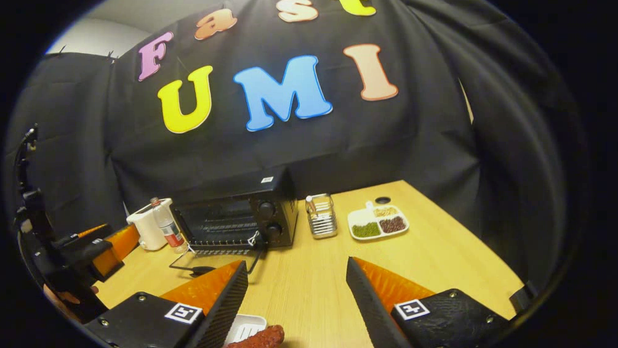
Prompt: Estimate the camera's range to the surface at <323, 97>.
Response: 69.6 centimetres

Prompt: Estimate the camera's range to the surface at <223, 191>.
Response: 49.1 centimetres

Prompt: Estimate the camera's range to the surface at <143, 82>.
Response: 64.7 centimetres

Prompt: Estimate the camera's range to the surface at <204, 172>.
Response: 76.6 centimetres

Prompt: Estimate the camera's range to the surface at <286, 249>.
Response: 46.7 centimetres

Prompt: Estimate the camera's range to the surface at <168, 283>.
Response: 33.3 centimetres

